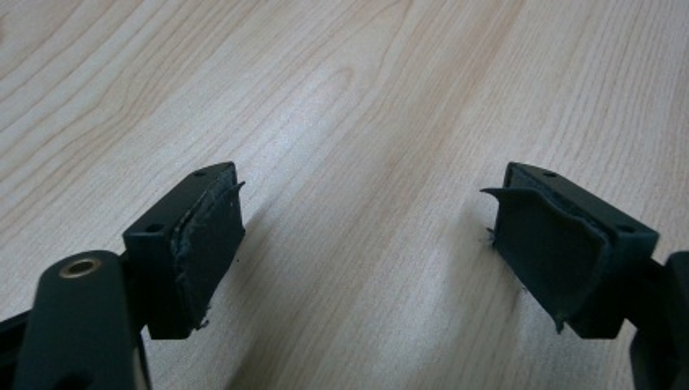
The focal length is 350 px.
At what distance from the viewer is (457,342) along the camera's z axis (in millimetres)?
92

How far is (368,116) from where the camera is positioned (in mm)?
121

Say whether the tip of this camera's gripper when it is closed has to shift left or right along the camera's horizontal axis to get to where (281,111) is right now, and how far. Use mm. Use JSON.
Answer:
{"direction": "left", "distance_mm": 32}

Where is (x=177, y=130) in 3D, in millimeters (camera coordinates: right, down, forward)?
(-56, -21, 118)

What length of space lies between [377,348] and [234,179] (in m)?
0.06

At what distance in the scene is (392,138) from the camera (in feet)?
0.39

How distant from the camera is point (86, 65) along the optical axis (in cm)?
12.9

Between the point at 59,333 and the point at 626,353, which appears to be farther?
the point at 626,353

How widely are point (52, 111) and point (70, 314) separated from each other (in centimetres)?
10.2

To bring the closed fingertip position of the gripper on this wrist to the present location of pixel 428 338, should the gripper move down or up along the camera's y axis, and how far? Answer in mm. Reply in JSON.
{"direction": "down", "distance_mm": 32}

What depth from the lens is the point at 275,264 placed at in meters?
0.10

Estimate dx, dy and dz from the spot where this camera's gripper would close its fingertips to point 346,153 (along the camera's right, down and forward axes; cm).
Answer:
(-0.9, -2.0, 0.3)

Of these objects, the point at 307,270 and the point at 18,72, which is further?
the point at 18,72

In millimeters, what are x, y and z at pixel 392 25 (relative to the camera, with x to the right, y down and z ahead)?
(20, -67, 139)

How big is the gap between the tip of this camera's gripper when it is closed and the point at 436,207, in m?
0.02

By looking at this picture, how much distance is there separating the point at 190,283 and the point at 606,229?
7.9 centimetres

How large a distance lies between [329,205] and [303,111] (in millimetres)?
36

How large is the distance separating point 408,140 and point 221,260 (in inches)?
2.75

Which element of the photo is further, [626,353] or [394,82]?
[394,82]

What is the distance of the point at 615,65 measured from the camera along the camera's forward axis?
132 mm

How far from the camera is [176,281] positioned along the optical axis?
0.07m

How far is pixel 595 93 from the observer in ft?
0.41

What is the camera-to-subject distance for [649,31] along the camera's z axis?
13.9cm

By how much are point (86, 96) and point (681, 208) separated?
20.0 centimetres

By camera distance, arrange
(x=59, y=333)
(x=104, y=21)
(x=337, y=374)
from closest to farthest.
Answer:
(x=59, y=333)
(x=337, y=374)
(x=104, y=21)

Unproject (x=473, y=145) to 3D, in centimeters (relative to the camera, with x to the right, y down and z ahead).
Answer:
(4.3, -1.6, 11.7)

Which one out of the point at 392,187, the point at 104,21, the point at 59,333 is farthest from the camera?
the point at 104,21
